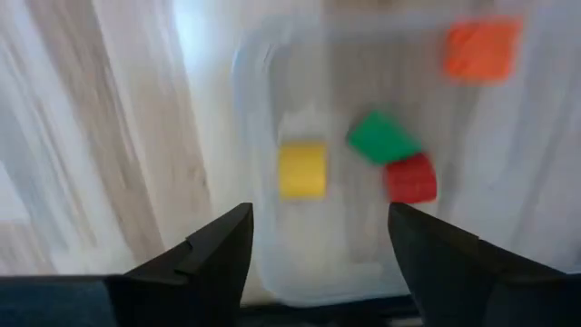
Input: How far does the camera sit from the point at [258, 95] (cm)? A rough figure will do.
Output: It's roughly 19 cm from the lens.
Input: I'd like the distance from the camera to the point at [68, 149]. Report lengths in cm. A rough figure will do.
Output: I'd estimate 19 cm.
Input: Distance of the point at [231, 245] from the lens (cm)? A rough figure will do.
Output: Approximately 8 cm.
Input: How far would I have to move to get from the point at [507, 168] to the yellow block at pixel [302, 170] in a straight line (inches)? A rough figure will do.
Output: Estimated: 7 in.
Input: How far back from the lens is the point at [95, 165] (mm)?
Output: Roughly 201 mm from the viewpoint.
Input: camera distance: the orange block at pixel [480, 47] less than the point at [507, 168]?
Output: yes
